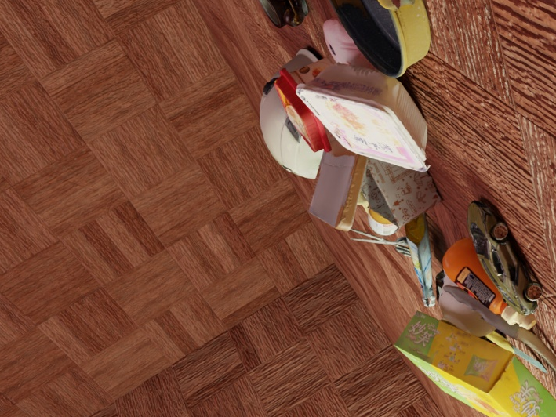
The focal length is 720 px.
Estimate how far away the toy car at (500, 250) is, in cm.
89.1
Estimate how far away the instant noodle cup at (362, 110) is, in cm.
89.7
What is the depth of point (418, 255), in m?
1.248
